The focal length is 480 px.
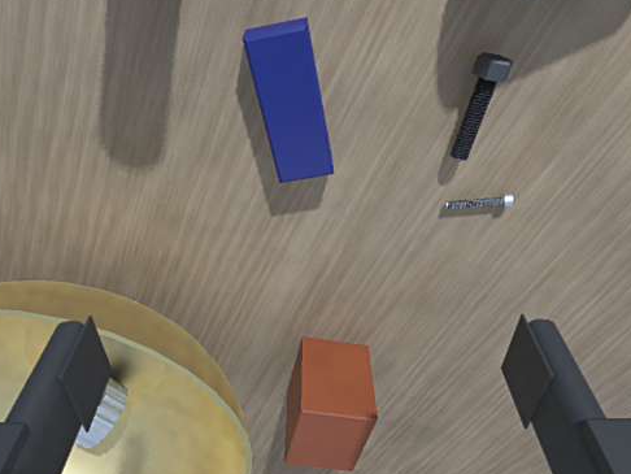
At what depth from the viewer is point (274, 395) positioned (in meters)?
0.312

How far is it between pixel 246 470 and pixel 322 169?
160 mm

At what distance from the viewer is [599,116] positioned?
0.205 metres

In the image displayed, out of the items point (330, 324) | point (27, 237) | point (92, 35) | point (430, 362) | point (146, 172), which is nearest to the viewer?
point (92, 35)

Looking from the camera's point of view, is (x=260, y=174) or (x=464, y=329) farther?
(x=464, y=329)

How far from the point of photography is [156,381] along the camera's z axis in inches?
11.68

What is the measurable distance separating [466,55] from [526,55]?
0.023 meters

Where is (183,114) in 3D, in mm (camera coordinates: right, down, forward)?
(-55, -51, 203)

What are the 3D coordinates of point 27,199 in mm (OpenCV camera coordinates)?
(-135, -18, 226)

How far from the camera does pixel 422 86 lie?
197 mm

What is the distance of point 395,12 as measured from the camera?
0.594ft

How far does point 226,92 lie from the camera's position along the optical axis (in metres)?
0.198

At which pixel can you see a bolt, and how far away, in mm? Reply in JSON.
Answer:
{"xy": [479, 99], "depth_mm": 191}

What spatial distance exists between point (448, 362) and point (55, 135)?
244 millimetres

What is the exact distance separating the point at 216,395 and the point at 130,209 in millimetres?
96

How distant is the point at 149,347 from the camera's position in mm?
194

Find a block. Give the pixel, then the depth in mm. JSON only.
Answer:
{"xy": [290, 99], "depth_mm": 184}

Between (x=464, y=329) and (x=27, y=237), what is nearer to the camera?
(x=27, y=237)

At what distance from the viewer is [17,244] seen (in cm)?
24.1

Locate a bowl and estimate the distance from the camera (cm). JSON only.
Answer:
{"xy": [160, 403], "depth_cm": 30.6}
